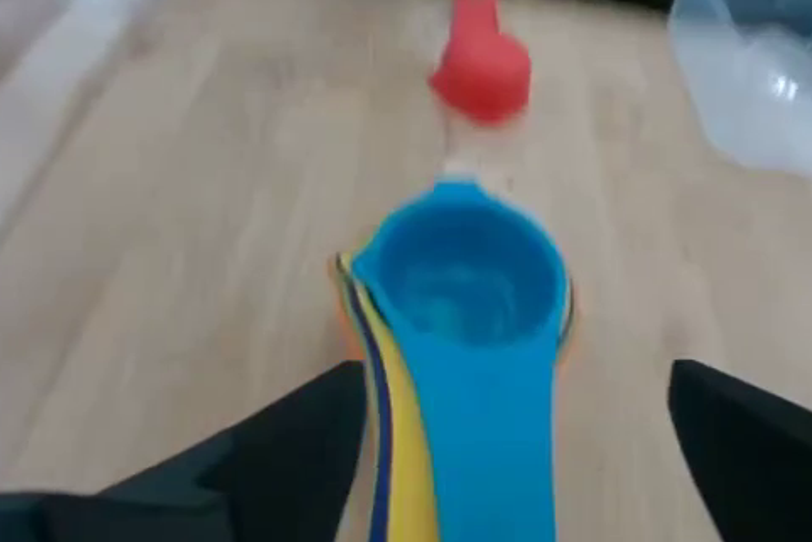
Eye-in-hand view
Query: tcp to the red cup located at 480,66 along the approach axis, how far
A: 24.0 centimetres B: 11.2 centimetres
Result: A
Query: In the wrist camera image, what side-to-side and up-down translation aligns the tool tip with the red cup located at 480,66?
A: 0.1 centimetres left, then 6.4 centimetres up B: 0.1 centimetres left, then 6.4 centimetres down
Result: A
